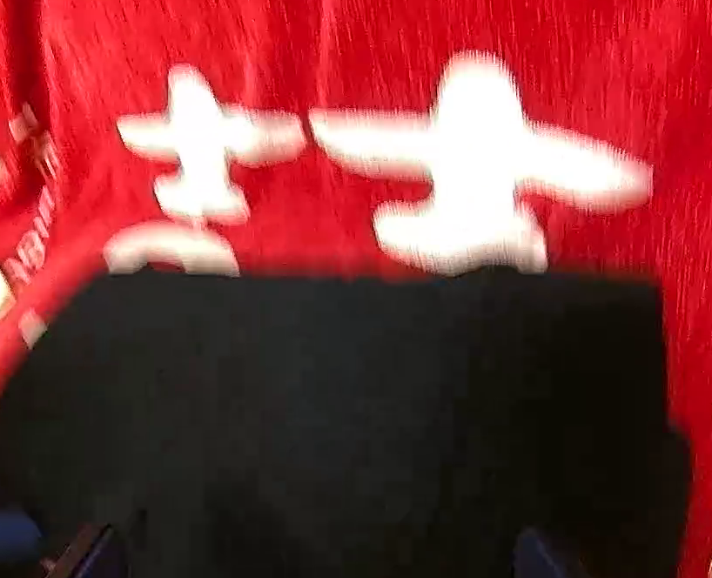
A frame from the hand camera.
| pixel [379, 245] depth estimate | 278mm |
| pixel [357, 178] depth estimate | 295mm |
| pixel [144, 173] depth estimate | 391mm |
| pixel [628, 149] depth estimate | 218mm |
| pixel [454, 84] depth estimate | 248mm |
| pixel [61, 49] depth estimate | 370mm |
